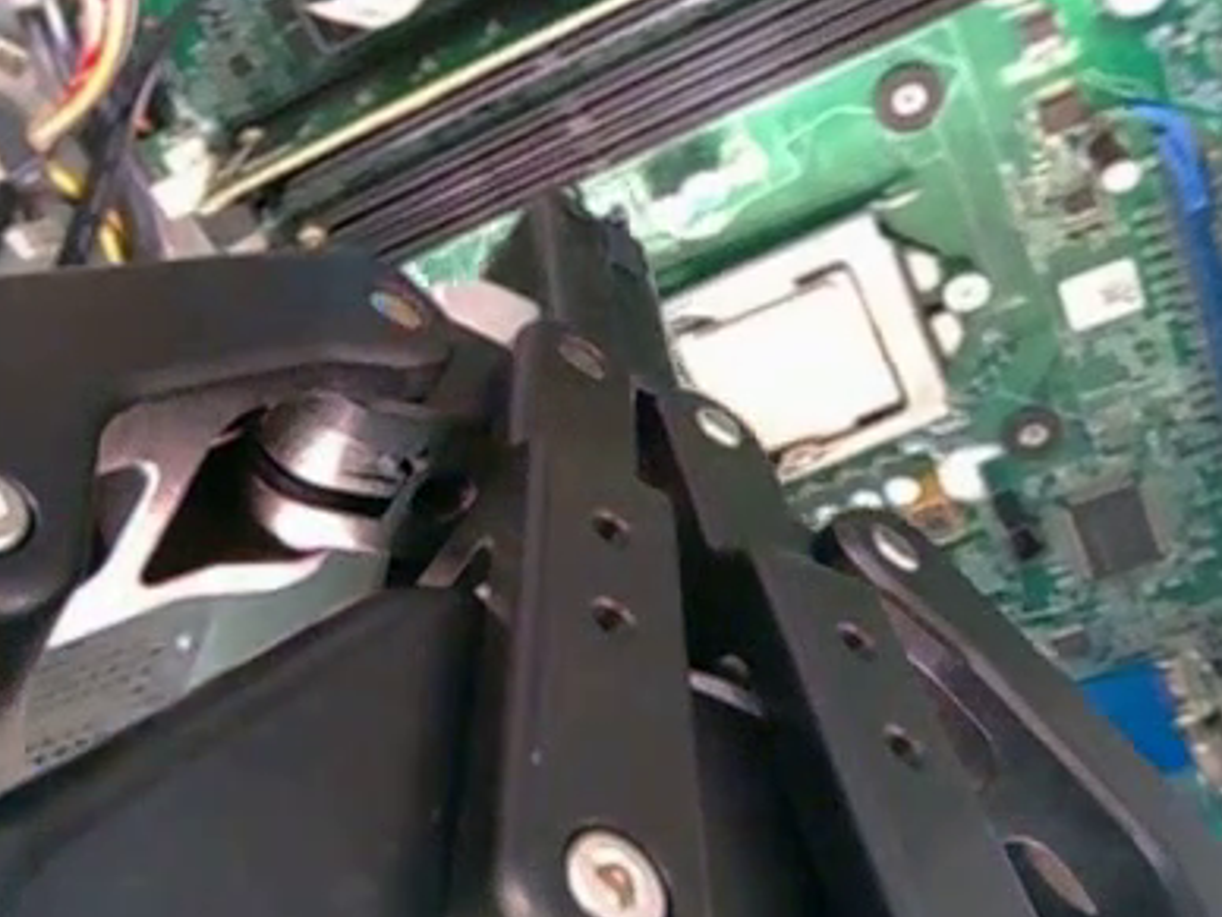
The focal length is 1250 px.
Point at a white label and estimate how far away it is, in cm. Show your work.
Position in the image: (1097, 297)
Edges: (1063, 308), (1141, 282)
Span in pixels = sqrt((1141 - 1063)^2 + (308 - 282)^2) = 82 px
Actual span: about 1.4 cm
Distance from the camera = focal length * actual span / span in pixels = 1250 * 1.4 / 82 = 21.3 cm
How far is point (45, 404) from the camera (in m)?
0.083
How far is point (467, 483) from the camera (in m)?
0.113
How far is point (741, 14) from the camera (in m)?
0.206
